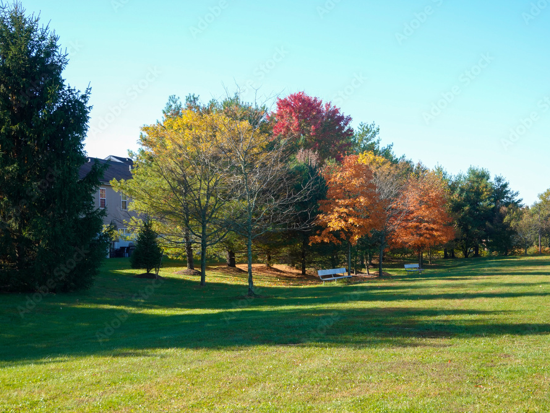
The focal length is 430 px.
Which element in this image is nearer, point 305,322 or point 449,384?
point 449,384

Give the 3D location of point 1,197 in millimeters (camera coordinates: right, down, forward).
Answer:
(-10483, -358, 16714)

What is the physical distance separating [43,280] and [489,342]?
627 inches

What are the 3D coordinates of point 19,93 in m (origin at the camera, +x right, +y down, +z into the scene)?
(-10.23, -4.54, 17.44)

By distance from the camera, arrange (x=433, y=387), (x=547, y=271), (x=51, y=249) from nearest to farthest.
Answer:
(x=433, y=387) < (x=51, y=249) < (x=547, y=271)

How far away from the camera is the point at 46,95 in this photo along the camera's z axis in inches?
687

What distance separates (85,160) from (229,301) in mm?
8631

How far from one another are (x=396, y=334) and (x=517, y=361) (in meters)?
3.00

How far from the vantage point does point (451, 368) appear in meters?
6.80

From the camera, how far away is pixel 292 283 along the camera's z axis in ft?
87.7

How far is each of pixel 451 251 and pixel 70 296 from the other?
52.8 m

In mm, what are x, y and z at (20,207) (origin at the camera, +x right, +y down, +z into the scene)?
(-9892, 46, 16898)

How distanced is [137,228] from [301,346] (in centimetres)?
1970

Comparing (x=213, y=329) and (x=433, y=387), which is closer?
(x=433, y=387)

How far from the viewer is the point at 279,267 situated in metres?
34.8

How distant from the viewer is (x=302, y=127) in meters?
47.2

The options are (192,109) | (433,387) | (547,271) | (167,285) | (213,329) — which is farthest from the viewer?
(192,109)

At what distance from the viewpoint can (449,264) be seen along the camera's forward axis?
46.2 m

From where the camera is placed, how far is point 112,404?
5.83m

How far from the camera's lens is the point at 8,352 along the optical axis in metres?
9.77

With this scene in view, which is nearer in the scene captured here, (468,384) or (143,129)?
(468,384)

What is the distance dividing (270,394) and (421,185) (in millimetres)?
32182

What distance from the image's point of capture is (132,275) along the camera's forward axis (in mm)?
24676
